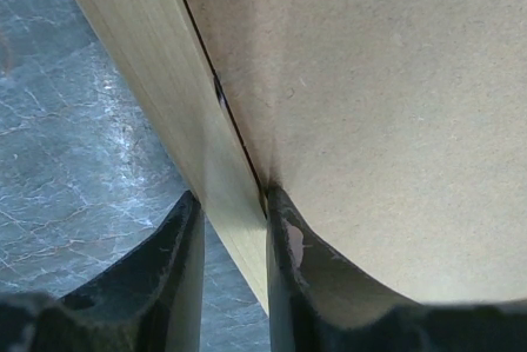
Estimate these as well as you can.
hand lateral shift for the brown board near x=459, y=6: right 2 inches
